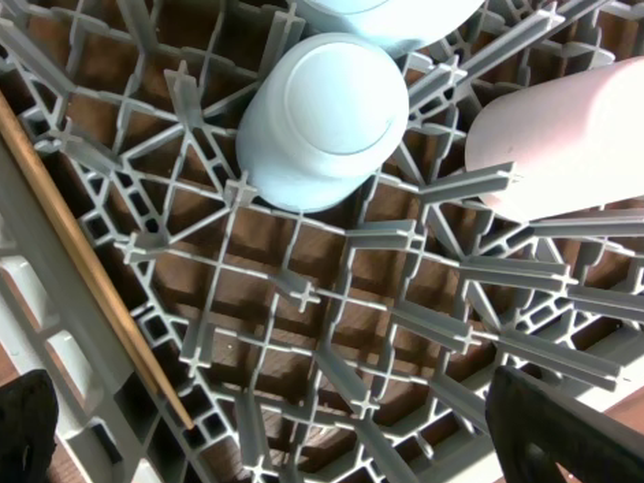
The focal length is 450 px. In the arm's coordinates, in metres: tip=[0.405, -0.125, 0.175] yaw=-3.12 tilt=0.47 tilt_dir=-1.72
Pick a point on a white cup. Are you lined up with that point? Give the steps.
White cup: pixel (324, 121)
Where the gripper would land: (235, 311)
Gap right in the picture: about 0.030 m
Gap up in the picture: about 0.085 m
Picture right, in the arm's axes = (cos(yaw), sin(yaw)) = (cos(-3.12), sin(-3.12)) = (-1.000, -0.022)
Picture up, in the arm's axes = (-sin(yaw), cos(yaw)) = (0.022, -1.000)
Move = gap right * picture right + gap up * picture up = 0.030 * (-1.000, -0.022) + 0.085 * (0.022, -1.000) = (-0.028, -0.086) m
Goal = tip + move = (0.405, -0.125) + (-0.028, -0.086) = (0.377, -0.211) m
Distance to move = sqrt((-0.028)^2 + (-0.086)^2) = 0.090 m
Lined up (within 0.02 m)? 0.090 >= 0.02, so no
